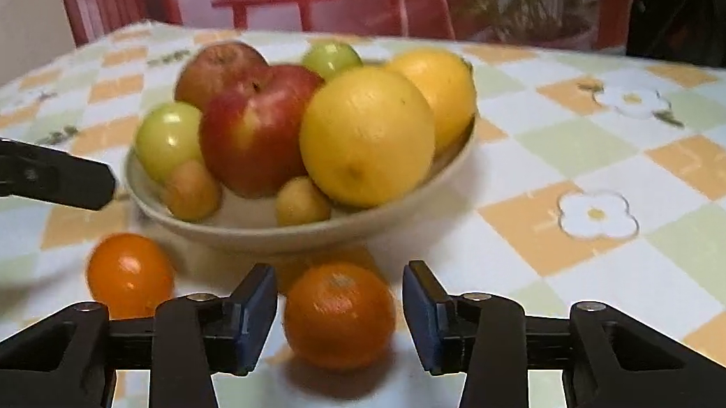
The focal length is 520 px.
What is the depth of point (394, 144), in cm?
19.1
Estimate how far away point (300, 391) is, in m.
0.162
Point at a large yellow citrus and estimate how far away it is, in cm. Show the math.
Position in the image: (365, 140)
Edges: (366, 66), (366, 206)
Apparent size = 206 - 66 = 140 px
True size ~ 5.6 cm
Distance = focal length * true size / apparent size = 520 * 5.6 / 140 = 20.8 cm
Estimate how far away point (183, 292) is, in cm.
21.4
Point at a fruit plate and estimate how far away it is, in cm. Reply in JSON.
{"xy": [245, 235], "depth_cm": 20.2}
